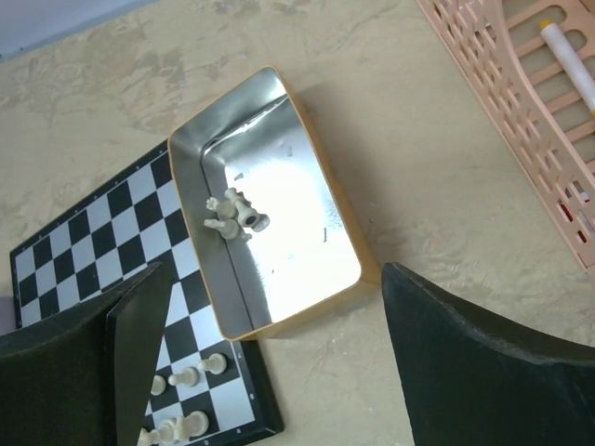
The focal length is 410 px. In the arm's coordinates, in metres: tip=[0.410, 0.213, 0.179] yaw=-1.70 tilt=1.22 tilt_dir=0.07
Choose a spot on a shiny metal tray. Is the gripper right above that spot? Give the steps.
Shiny metal tray: at (244, 148)
Where the gripper would land: (387, 305)
Offset right in the image ≈ -0.118 m
Offset up in the image ≈ 0.145 m
Image right, in the arm's axes = (cos(yaw), sin(yaw)) = (cos(-1.70), sin(-1.70)) = (-0.129, -0.992)
Image up, in the arm's axes = (-sin(yaw), cos(yaw)) = (0.992, -0.129)
Move = offset right × image right + offset up × image up = -0.118 × (-0.129, -0.992) + 0.145 × (0.992, -0.129) = (0.159, 0.098) m
Target = tip + move = (0.410, 0.213) + (0.159, 0.098) = (0.569, 0.311) m
Length of the move = √(0.159² + 0.098²) = 0.187 m
Lined up (within 0.02 m)? 0.187 ≥ 0.02, so no
